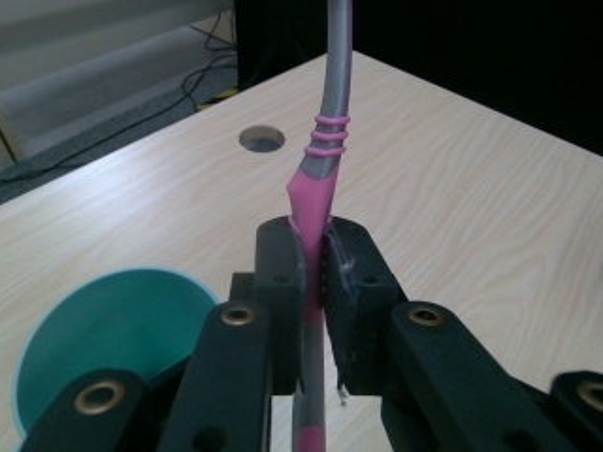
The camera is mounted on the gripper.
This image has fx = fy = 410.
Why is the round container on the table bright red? It isn't red; the round container is teal green.
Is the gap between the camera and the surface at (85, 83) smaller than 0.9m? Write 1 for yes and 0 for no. 0
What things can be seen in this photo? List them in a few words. Gripper, pink and grey toothbrush handle, teal container, wooden table, cables
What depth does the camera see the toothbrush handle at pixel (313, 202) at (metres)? It's 0.101m away.
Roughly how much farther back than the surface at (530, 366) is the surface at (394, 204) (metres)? Around 0.099m, I think.
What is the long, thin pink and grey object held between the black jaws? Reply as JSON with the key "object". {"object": "toothbrush"}
